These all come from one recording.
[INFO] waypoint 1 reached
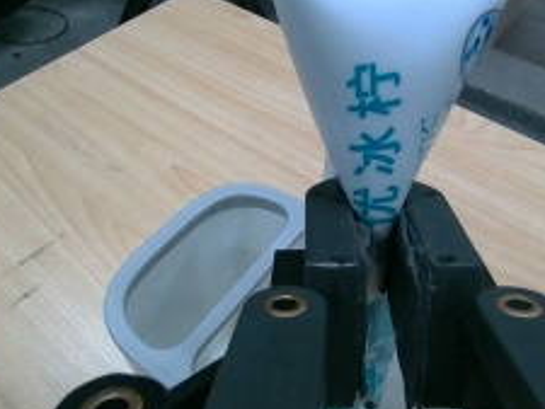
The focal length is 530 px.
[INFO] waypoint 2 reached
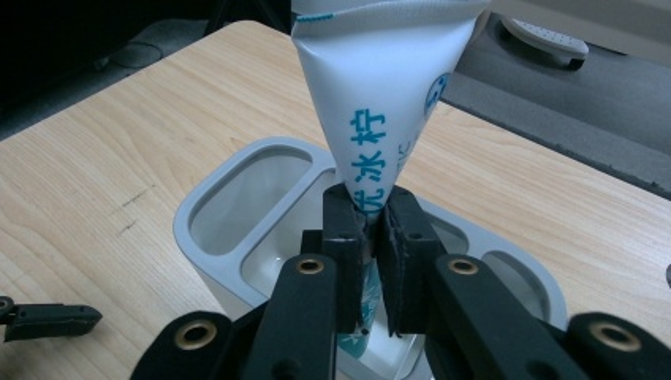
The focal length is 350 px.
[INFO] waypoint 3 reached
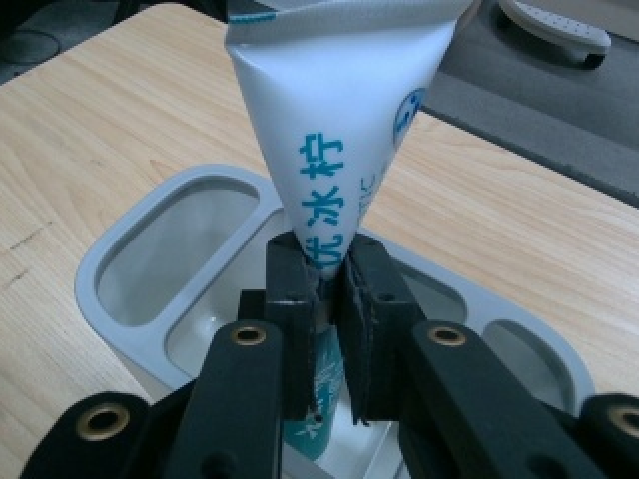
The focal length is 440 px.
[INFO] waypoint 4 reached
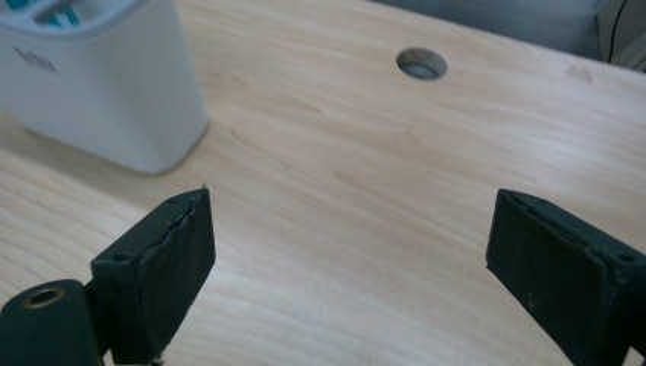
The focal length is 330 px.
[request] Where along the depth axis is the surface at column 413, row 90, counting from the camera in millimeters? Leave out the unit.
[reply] 297
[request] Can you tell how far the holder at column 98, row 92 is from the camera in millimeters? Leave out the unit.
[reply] 168
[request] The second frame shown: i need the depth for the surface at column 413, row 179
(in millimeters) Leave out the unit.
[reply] 309
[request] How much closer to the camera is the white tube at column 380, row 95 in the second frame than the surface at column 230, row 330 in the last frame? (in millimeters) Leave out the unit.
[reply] 110
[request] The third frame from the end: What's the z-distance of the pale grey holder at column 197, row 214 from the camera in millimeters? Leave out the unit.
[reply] 150
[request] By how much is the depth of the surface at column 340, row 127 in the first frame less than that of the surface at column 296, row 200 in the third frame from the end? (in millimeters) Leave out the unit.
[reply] 71
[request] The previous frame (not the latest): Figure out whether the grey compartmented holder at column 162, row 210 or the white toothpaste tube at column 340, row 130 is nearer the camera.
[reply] white toothpaste tube
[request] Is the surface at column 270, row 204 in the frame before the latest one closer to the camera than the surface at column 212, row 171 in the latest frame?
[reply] yes
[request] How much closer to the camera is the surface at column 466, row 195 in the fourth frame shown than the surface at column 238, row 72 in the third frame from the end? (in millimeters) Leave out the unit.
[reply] 154
